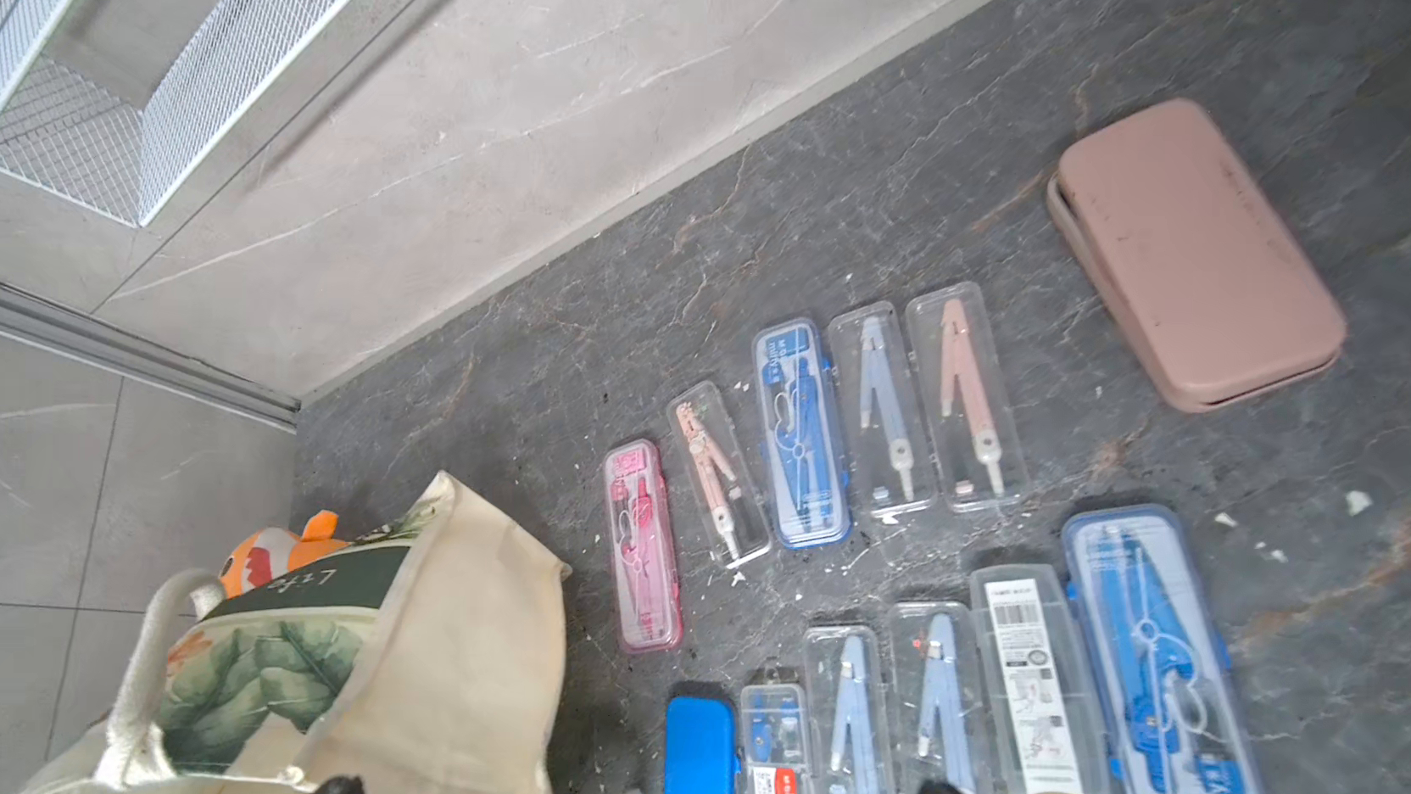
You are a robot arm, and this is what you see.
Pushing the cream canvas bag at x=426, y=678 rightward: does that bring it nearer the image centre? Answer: yes
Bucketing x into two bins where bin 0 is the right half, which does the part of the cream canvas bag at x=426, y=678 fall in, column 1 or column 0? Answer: column 1
